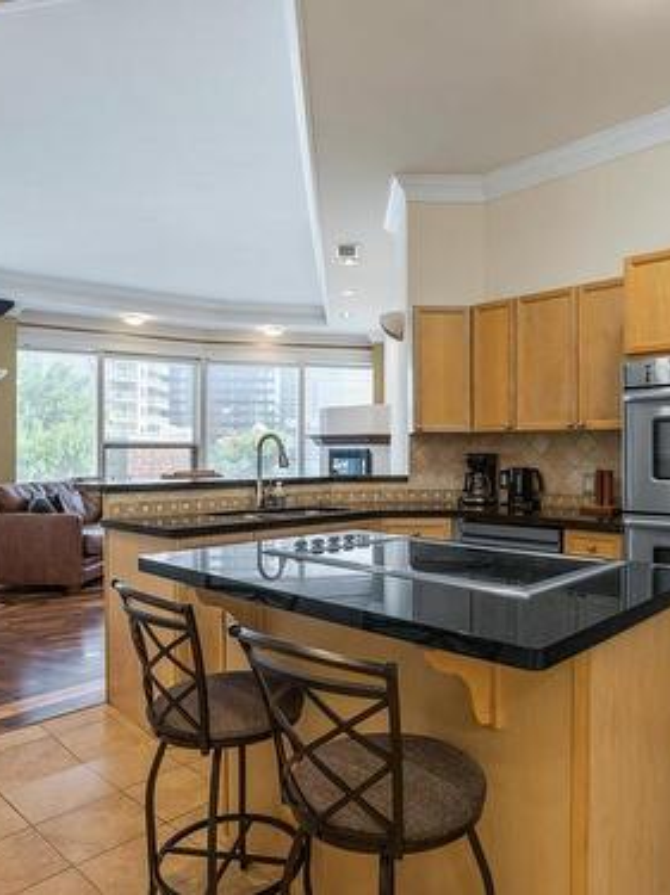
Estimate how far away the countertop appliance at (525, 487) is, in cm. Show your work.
Opposite edges: (523, 466), (523, 514)
True size ≈ 28.6 cm
Apparent size = 514 - 466 = 48 px
Focal length ≈ 670 px
Depth = focal length * true size / apparent size = 670 * 28.6 / 48 = 399.2 cm
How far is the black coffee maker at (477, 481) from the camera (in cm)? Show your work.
Opposite edges: (479, 452), (479, 508)
True size ≈ 35.4 cm
Apparent size = 508 - 452 = 56 px
Depth = focal length * true size / apparent size = 670 * 35.4 / 56 = 423.5 cm
